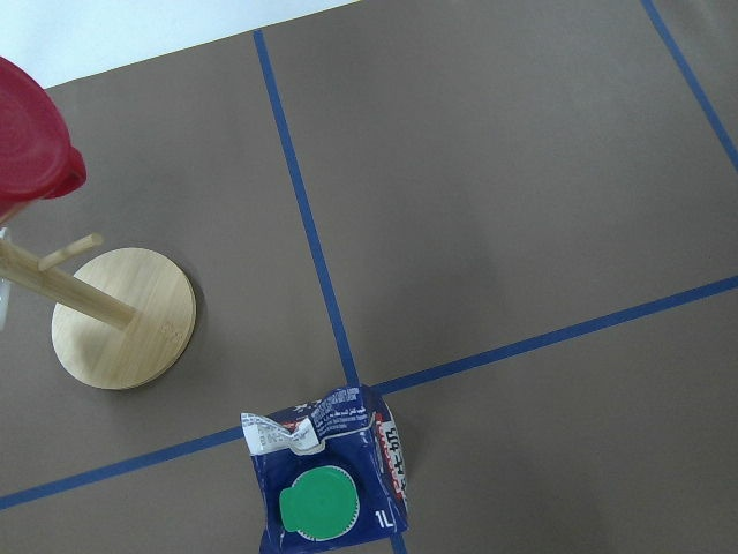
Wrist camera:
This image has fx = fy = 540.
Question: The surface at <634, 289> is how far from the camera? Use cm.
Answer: 46.9 cm.

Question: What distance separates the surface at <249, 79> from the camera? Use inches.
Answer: 21.7 in.

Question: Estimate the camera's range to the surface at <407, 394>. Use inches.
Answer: 17.9 in.

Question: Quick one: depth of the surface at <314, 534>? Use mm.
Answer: 246 mm.

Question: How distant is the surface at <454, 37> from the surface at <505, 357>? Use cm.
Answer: 33.2 cm.

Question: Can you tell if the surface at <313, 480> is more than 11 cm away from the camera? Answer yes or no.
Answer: Yes.

